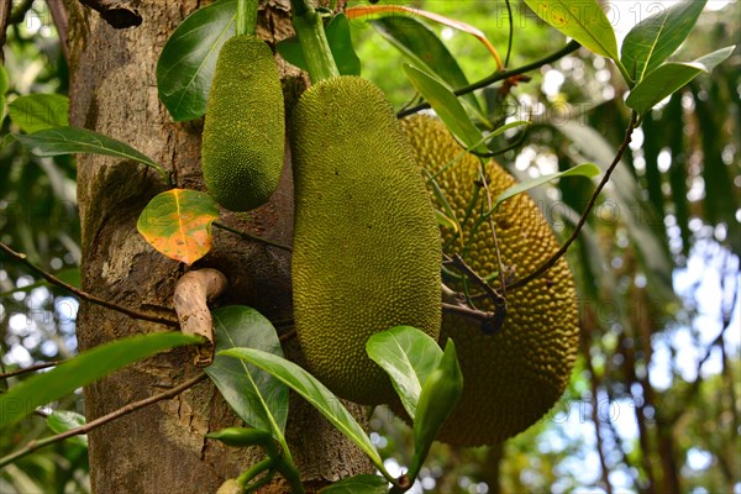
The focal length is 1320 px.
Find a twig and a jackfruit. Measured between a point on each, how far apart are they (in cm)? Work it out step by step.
Twig: at (500, 75), depth ≈ 153.7 cm
Jackfruit: at (358, 235), depth ≈ 117.8 cm
Difference in the image plane ≈ 24.8 cm
Depth difference = 153.7 - 117.8 = 35.9 cm
Straight-line distance = √(difference in the image plane² + depth difference²) = √(24.8² + 35.9²) = 43.6 cm
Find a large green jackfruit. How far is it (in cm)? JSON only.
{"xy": [531, 313], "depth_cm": 171.5}
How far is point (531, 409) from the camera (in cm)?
174.6
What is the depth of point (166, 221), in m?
1.234
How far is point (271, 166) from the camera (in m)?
1.171
